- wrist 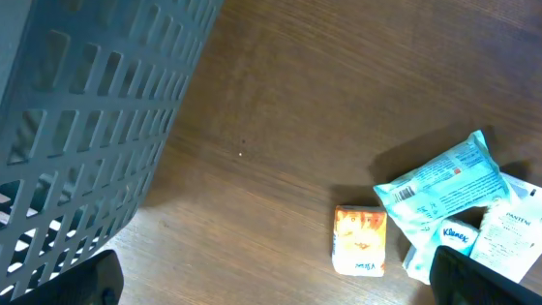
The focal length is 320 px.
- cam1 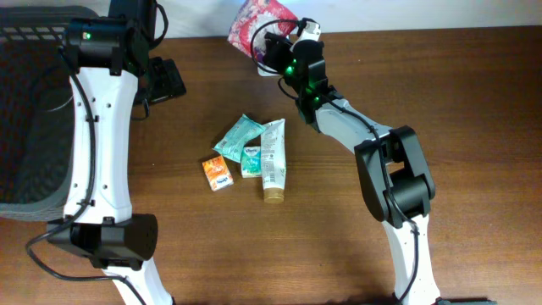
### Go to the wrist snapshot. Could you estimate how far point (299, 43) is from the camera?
The distance from the camera to point (299, 43) is 0.357 meters.

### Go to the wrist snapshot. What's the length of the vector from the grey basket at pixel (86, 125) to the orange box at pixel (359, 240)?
Going straight from the grey basket at pixel (86, 125) to the orange box at pixel (359, 240) covers 0.281 meters.

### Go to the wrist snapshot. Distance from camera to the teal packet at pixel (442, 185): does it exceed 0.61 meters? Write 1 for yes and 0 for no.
0

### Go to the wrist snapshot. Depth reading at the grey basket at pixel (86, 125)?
Looking through the camera, the grey basket at pixel (86, 125) is about 0.200 meters away.

